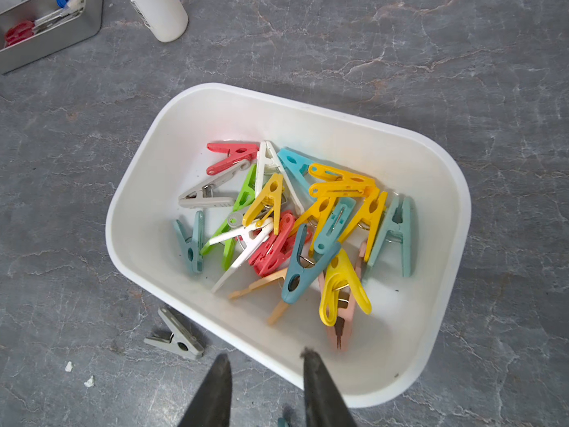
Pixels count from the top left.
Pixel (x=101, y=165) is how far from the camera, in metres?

0.319 m

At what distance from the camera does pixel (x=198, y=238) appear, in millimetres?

253 mm

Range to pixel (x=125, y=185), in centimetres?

21.7 cm

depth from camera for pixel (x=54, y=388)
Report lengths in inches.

9.9 in

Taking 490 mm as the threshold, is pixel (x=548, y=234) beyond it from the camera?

Nope

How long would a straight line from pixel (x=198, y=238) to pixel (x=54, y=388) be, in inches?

7.9 in

